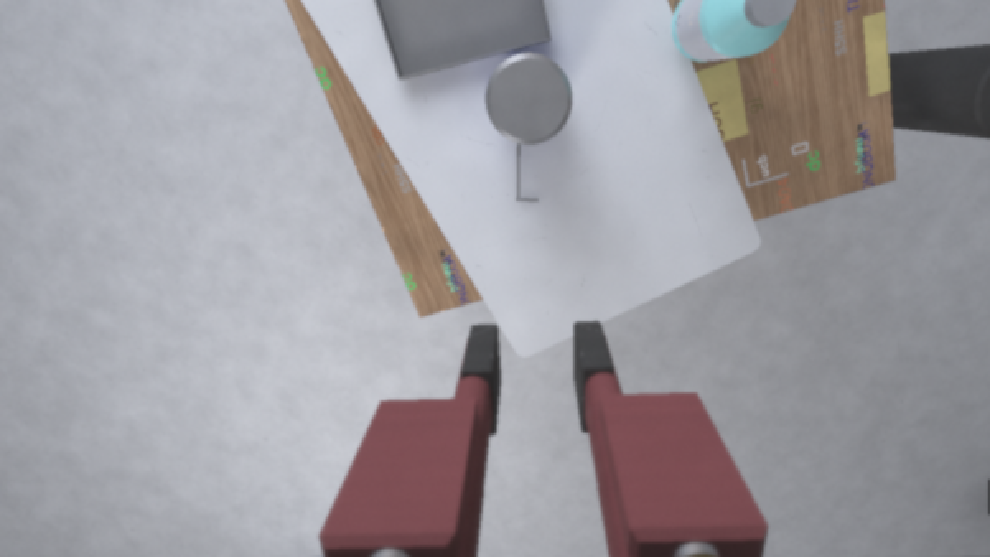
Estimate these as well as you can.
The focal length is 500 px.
gripper move to the can (L/R, U/D, F/B): Left: 1 mm, up: 48 mm and forward: 283 mm.
distance from fingertips to the bottle: 344 mm.
end effector lateral offset to the hex key: Left: 13 mm.
